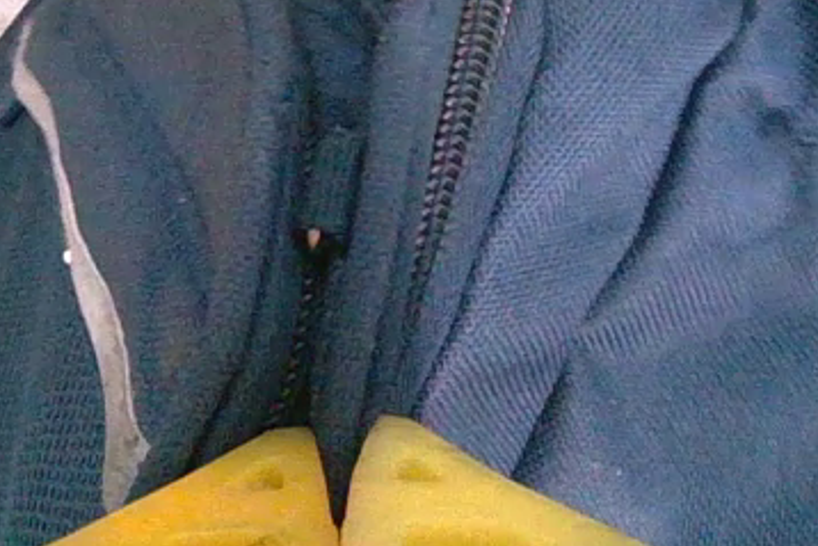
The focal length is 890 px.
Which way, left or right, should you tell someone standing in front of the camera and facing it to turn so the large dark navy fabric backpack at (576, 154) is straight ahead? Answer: left
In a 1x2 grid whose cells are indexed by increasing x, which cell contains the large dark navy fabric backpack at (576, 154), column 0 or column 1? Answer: column 1
